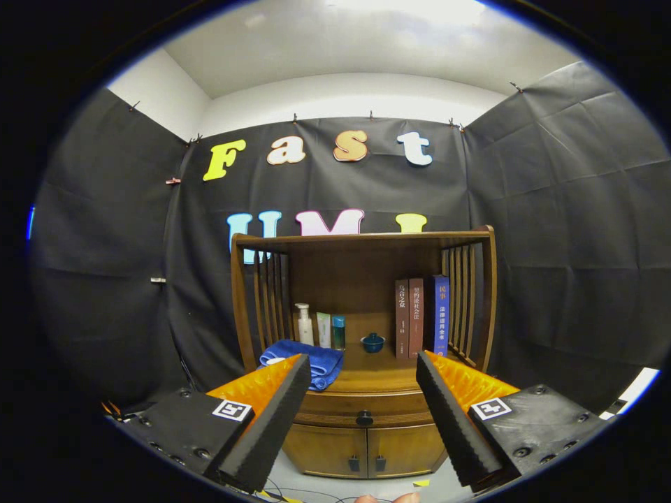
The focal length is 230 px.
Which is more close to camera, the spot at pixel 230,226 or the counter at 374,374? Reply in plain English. Should be the counter at 374,374.
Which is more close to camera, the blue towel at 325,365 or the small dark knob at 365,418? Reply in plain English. Should be the small dark knob.
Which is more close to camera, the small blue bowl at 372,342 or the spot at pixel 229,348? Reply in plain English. Should be the small blue bowl at 372,342.
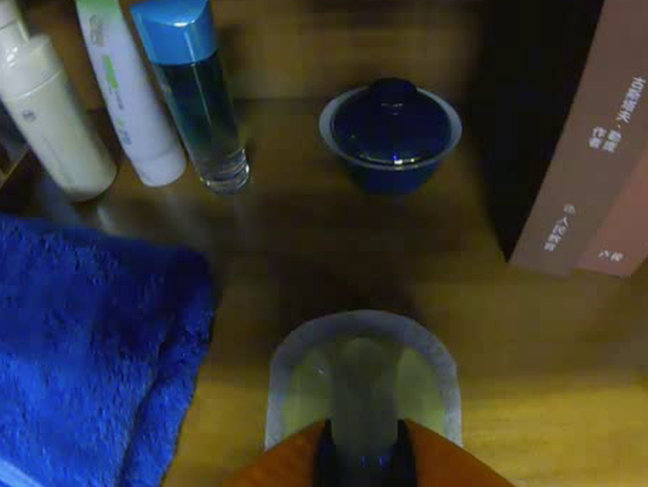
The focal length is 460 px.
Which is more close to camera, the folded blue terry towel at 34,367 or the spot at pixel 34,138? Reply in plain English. Should be the folded blue terry towel at 34,367.
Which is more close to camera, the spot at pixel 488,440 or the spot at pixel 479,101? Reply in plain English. Should be the spot at pixel 488,440.
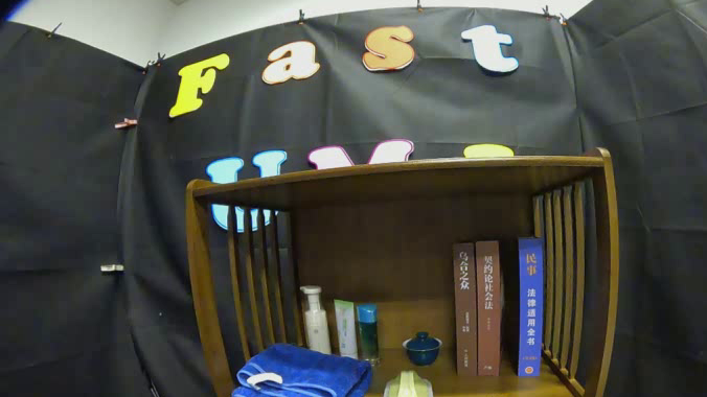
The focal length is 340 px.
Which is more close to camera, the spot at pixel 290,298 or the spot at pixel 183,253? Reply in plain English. Should be the spot at pixel 290,298.
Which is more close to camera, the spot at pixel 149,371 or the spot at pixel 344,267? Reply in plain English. Should be the spot at pixel 344,267.
